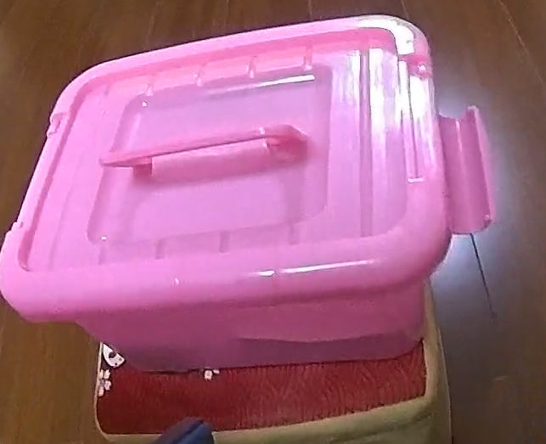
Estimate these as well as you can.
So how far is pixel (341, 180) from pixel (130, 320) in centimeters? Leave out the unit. 12.7
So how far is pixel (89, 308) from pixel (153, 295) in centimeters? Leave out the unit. 3.7
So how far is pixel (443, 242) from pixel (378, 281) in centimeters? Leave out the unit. 3.4
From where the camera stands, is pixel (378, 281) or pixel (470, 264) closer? pixel (378, 281)
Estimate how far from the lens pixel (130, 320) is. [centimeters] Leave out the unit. 31.6
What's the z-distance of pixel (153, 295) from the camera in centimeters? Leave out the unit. 29.2
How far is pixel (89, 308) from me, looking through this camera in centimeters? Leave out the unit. 30.3
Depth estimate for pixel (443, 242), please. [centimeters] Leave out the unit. 26.9
